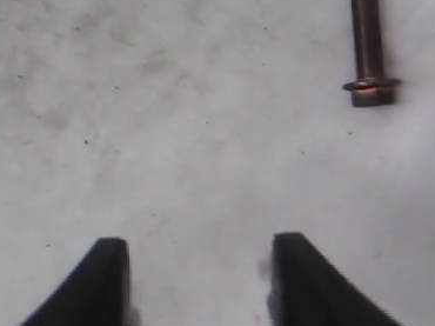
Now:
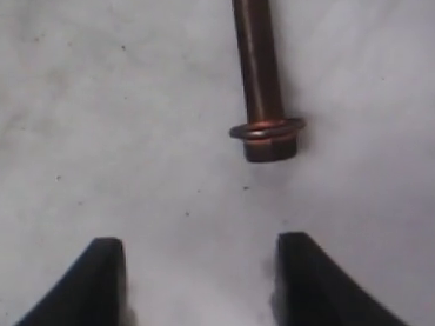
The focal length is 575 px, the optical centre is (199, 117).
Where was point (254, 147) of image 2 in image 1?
[361, 96]
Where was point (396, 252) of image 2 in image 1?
out of view
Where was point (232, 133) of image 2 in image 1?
[344, 87]
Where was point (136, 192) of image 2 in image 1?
[266, 136]
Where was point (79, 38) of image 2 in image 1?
[233, 21]
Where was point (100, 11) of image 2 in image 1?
[250, 2]
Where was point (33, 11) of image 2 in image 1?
[202, 1]
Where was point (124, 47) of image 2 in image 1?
[265, 28]
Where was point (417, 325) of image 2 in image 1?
out of view
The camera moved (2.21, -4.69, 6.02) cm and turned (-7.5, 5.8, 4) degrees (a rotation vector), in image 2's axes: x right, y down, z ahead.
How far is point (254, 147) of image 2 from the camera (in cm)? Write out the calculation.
Same point in image 1: (361, 96)
Lens distortion: small
Without the rotation = (361, 96) rotated by (7.5, -5.8, -4) degrees = (297, 12)
Shift in y = 12 − 147 = -135 px
Pixels from centre = 12 − 117 = -105 px
Depth = (focal length × move down − pixels from centre × move ahead) / shift = (575 × (-4.69) − (-105) × 6.02) / (-135) = (-2696.75 − (-632.1)) / (-135) = -2064.65 / (-135) = 15.3 cm
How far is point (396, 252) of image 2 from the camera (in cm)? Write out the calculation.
Same point in image 1: out of view, so can't triangulate
Depth by eye ≈ 16.7 cm
